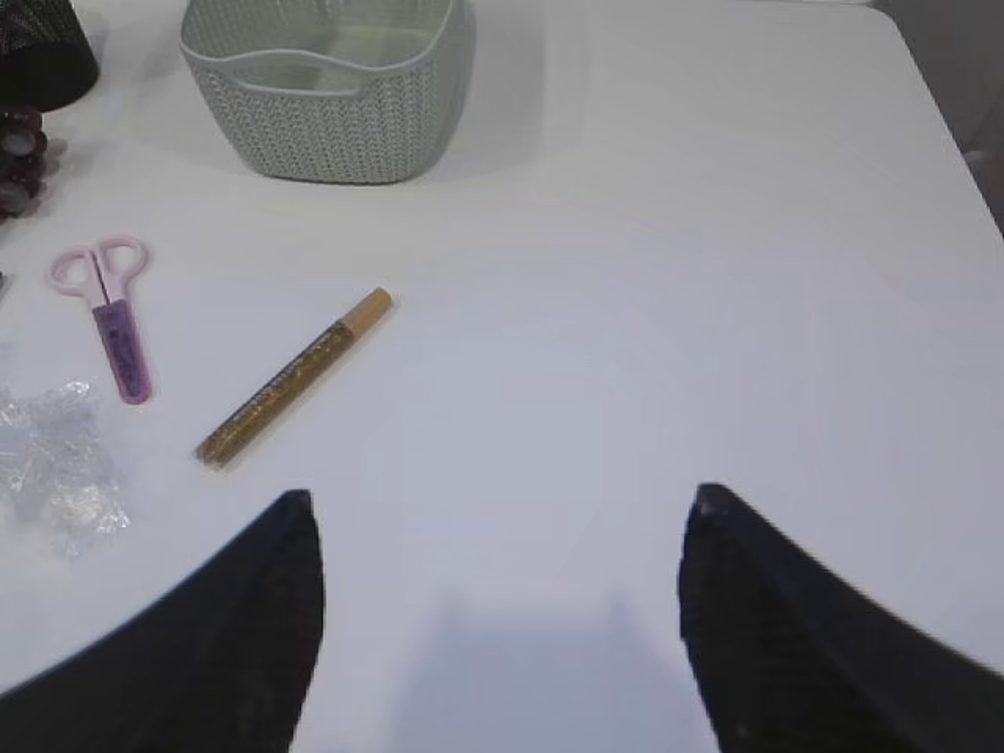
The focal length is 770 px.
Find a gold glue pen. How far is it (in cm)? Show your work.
Location: (294, 378)
Edge pixels: (205, 462), (387, 292)
Apparent span = √((387 − 205)² + (462 − 292)²) = 249 px
True span ≈ 12.9 cm
Depth = focal length × true span / apparent span = 770 × 12.9 / 249 = 39.9 cm
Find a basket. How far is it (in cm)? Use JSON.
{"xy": [330, 80], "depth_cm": 41.8}
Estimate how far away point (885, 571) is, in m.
0.34
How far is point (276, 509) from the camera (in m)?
0.11
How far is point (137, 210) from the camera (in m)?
0.48
